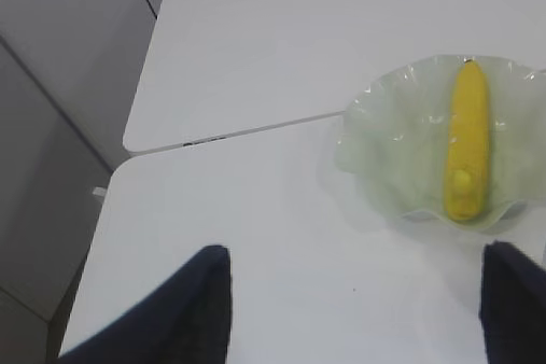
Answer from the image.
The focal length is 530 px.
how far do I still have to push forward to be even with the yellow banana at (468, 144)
About 34.6 cm, forward only.
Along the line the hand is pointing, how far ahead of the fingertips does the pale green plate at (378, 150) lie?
About 38.6 cm.
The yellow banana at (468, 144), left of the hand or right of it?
From what I can see, right.
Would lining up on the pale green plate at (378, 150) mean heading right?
Yes.
